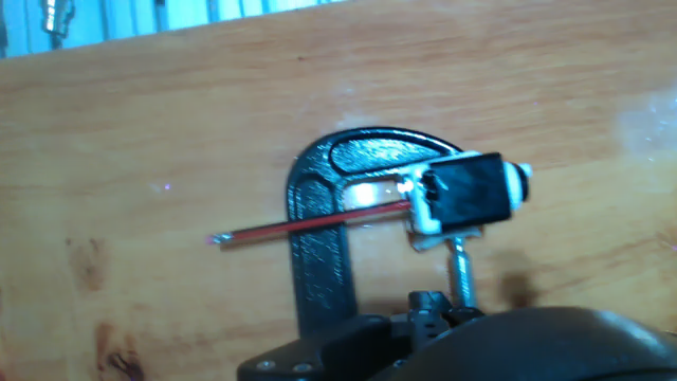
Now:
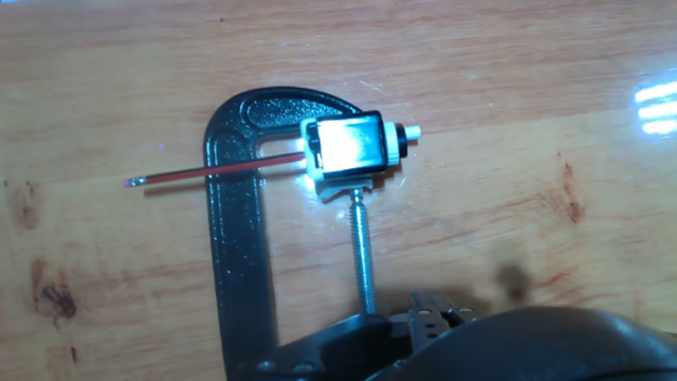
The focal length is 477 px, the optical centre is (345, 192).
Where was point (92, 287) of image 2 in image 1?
[164, 353]
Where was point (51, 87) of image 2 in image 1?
[116, 134]
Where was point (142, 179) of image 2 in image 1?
[226, 235]
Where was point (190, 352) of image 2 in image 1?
out of view
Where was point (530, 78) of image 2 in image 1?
[642, 107]
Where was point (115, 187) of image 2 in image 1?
[188, 241]
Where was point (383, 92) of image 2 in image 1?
[479, 127]
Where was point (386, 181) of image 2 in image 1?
[487, 226]
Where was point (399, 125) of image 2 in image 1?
[517, 166]
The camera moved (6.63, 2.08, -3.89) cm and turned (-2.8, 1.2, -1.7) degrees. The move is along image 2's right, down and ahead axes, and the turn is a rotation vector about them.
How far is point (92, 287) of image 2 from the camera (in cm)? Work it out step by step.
Same point in image 1: (164, 353)
Lens distortion: small
Corrected for the turn = (164, 353) rotated by (2.8, -1.2, 1.7) degrees = (151, 323)
Parallax in x = 151 - 92 = 59 px
Pixels from centre = 151 - 345 = -194 px
Depth = (focal length · move right - pixels from centre · move ahead) / parallax = (477 · 6.63 - (-194) · (-3.89)) / 59 = (3162.51 - 754.66) / 59 = 2407.85 / 59 = 40.8 cm
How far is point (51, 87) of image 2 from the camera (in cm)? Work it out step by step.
Same point in image 1: (116, 134)
Lens distortion: small
Corrected for the turn = (116, 134) rotated by (2.8, -1.2, 1.7) degrees = (104, 102)
Parallax in x = 104 - 51 = 53 px
Pixels from centre = 104 - 345 = -241 px
Depth = (focal length · move right - pixels from centre · move ahead) / parallax = (477 · 6.63 - (-241) · (-3.89)) / 53 = (3162.51 - 937.49) / 53 = 2225.02 / 53 = 42.0 cm
